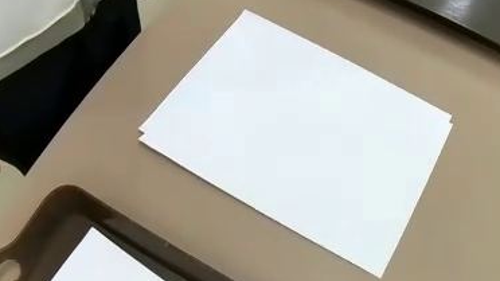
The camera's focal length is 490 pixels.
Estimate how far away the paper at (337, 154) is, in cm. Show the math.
Real span: about 30.0 cm
Opposite edges: (188, 75), (419, 198)
Span in the image = sqrt((419 - 188)^2 + (198 - 75)^2) = 262 px
Distance from the camera = focal length * real span / span in the image = 490 * 30.0 / 262 = 56.1 cm
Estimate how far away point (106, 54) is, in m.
0.688
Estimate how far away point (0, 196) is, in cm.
137.9
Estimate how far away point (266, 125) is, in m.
0.538
